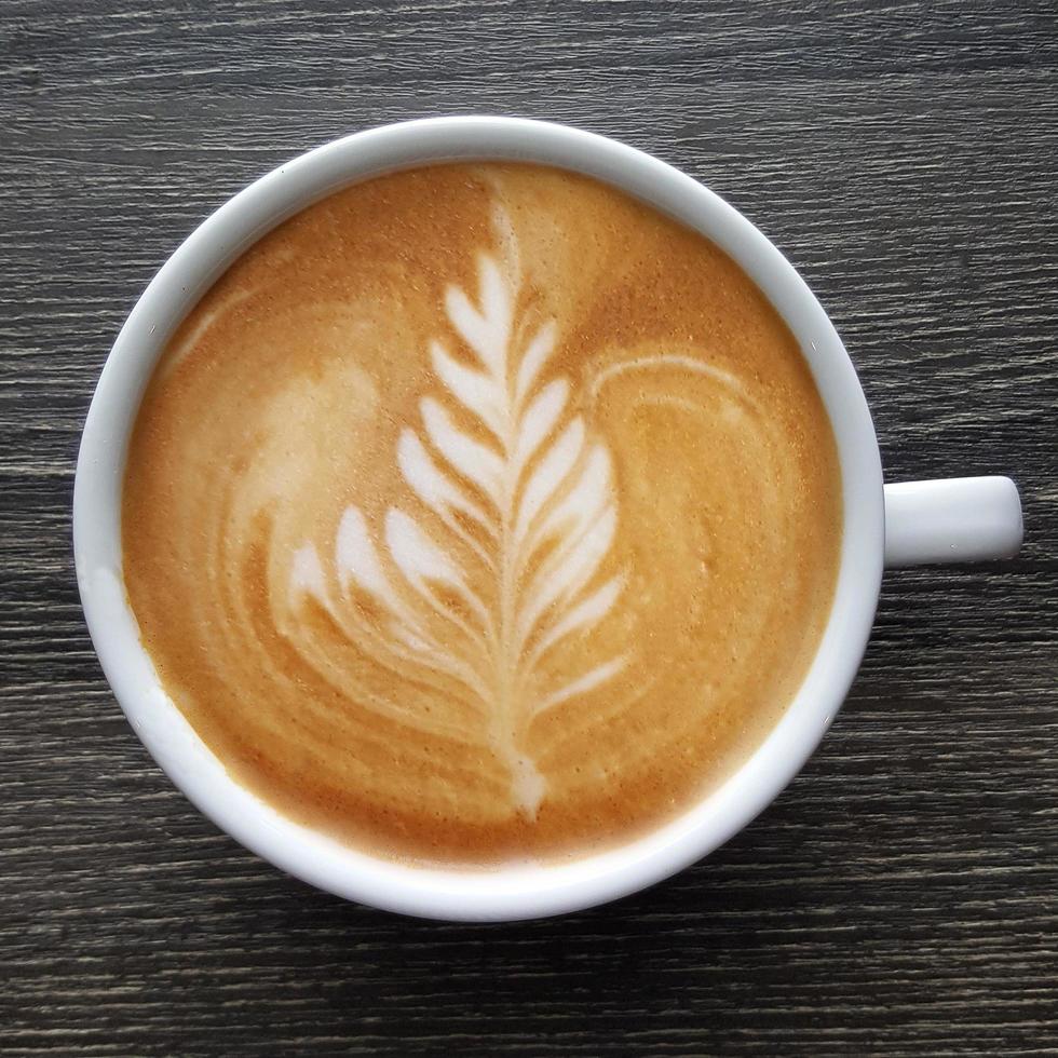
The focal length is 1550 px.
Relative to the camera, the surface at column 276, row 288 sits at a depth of 7.6 inches.
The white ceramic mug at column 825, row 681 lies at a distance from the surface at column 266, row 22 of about 4.8 inches.
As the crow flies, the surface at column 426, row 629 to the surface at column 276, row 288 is 1.8 inches.
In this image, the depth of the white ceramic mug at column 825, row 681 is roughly 7.6 inches.
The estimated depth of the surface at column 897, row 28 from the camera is 8.8 inches.
